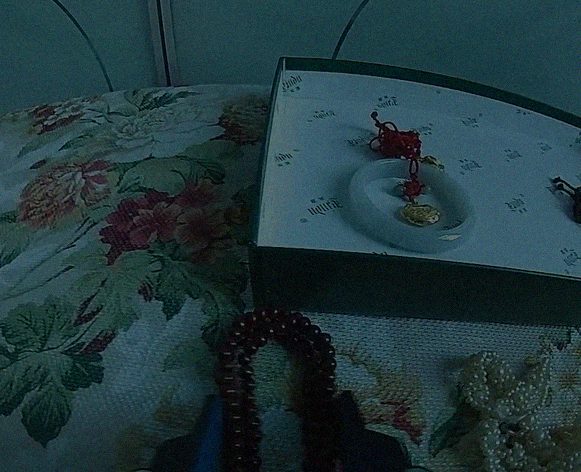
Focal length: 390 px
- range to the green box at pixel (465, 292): 13.6 cm
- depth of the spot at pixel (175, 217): 19.1 cm
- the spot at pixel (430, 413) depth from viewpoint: 12.1 cm
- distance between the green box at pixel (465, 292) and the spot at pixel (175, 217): 14.0 cm
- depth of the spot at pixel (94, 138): 25.8 cm
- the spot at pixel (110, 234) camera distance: 18.2 cm
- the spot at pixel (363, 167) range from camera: 20.9 cm
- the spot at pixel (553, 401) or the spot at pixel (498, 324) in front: The spot at pixel (553, 401)
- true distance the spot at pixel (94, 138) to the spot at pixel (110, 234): 11.9 cm
